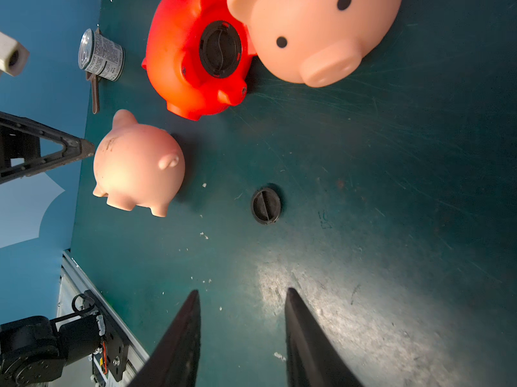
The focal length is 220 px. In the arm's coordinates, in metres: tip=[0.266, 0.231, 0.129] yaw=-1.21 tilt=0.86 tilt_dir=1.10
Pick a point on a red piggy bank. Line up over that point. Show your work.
Red piggy bank: at (197, 59)
Spot straight below the gripper: (323, 261)
Error right in the picture ≈ -0.083 m
Error up in the picture ≈ 0.169 m
Picture right, in the arm's axes = (cos(yaw), sin(yaw)) = (cos(-1.21), sin(-1.21)) = (0.353, -0.936)
Picture up, in the arm's axes = (-sin(yaw), cos(yaw)) = (0.936, 0.353)
Move = error right · picture right + error up · picture up = -0.083 · (0.353, -0.936) + 0.169 · (0.936, 0.353) = (0.129, 0.137) m
Target = tip + move = (0.266, 0.231) + (0.129, 0.137) = (0.395, 0.368) m
Distance to move = √(0.129² + 0.137²) = 0.188 m
Lined up to begin with (within 0.02 m)? 0.188 ≥ 0.02, so no
